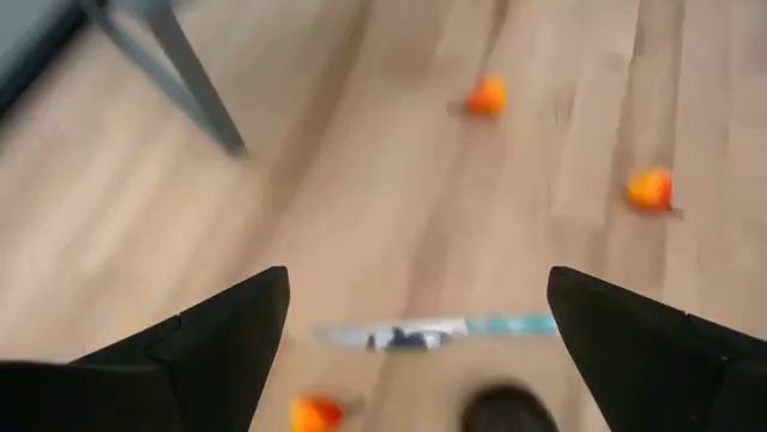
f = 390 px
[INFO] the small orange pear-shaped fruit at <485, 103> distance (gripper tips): 27.1 cm
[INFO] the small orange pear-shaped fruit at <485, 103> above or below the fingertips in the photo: above
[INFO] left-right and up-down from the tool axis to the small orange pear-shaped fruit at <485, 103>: 7.6 cm to the right, then 3.5 cm up
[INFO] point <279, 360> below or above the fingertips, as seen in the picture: below
